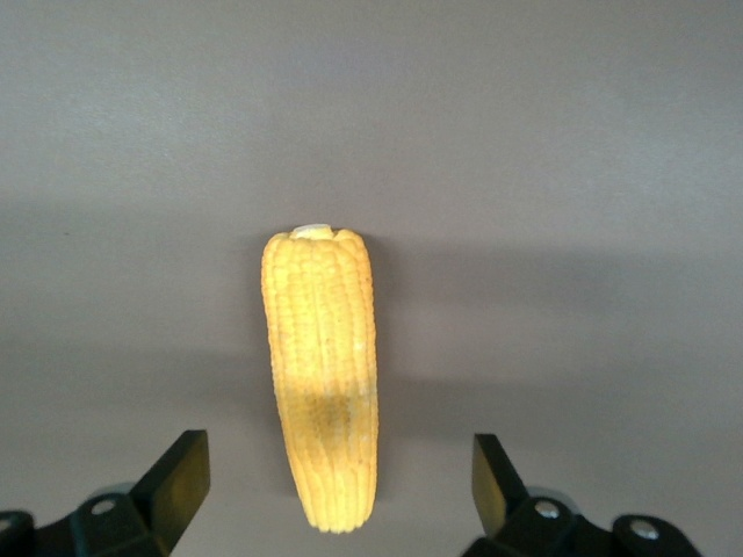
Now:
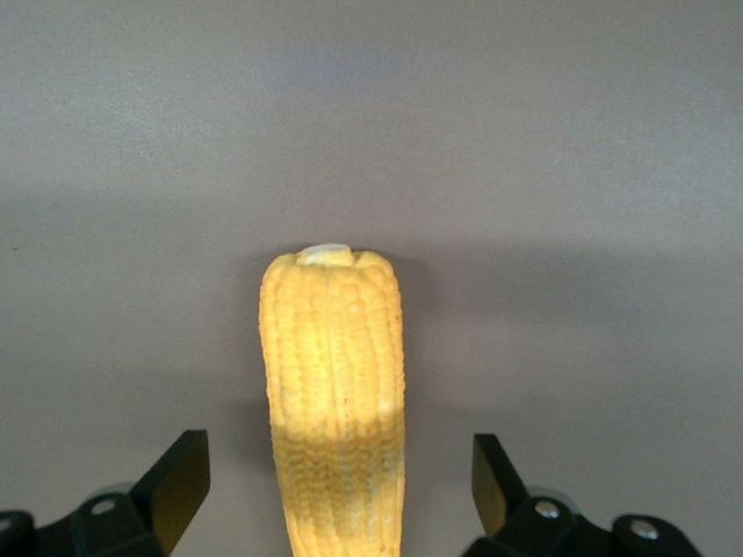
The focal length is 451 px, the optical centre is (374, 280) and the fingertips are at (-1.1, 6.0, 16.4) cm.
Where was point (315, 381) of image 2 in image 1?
[304, 325]
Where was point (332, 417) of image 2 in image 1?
[318, 353]
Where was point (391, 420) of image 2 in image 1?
[364, 359]
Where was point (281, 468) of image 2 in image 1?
[281, 399]
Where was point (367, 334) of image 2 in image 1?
[343, 290]
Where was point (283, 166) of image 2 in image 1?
[279, 163]
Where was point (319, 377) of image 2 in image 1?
[307, 323]
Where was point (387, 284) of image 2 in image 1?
[358, 253]
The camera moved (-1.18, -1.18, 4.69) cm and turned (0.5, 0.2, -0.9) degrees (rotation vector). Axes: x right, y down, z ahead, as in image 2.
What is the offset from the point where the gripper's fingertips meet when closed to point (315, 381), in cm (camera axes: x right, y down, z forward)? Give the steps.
Match in image 1: (304, 325)
Lens distortion: small
Without the rotation = (304, 325) rotated by (-0.5, -0.2, 0.9) degrees = (302, 328)
Shift in y = 328 - 381 = -53 px
Pixels from centre = 328 - 280 = 48 px
Depth = (focal length · move down - pixels from centre · move ahead) / shift = (451 · (-1.18) - 48 · 4.69) / (-53) = (-532.18 - 225.12) / (-53) = -757.3 / (-53) = 14.3 cm
Right of the camera = (x - centre x) · depth / focal length = (315 - 374) · 14.3 / 451 = -1.9 cm
Down from the camera = (y - centre y) · depth / focal length = (381 - 280) · 14.3 / 451 = 3.2 cm
From the fingertips = (right, down, depth) - fingertips = (-1.9, 3.2, 14.3) - (-1.1, 6.0, 16.4) = (-0.8, -2.8, -2.1) cm
Between the fingers? no
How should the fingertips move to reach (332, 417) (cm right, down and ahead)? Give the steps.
Match in image 1: (318, 353)
Lens distortion: small
Without the rotation = (318, 353) rotated by (-0.5, -0.2, 0.9) degrees = (315, 356)
Shift in y = 356 - 417 = -61 px
Pixels from centre = 356 - 280 = 76 px
Depth = (focal length · move down - pixels from centre · move ahead) / shift = (451 · (-1.18) - 76 · 4.69) / (-61) = (-532.18 - 356.44) / (-61) = -888.62 / (-61) = 14.6 cm
Right of the camera = (x - centre x) · depth / focal length = (332 - 374) · 14.6 / 451 = -1.4 cm
Down from the camera = (y - centre y) · depth / focal length = (417 - 280) · 14.6 / 451 = 4.4 cm
From the fingertips = (right, down, depth) - fingertips = (-1.4, 4.4, 14.6) - (-1.1, 6.0, 16.4) = (-0.3, -1.6, -1.8) cm
Between the fingers? maybe
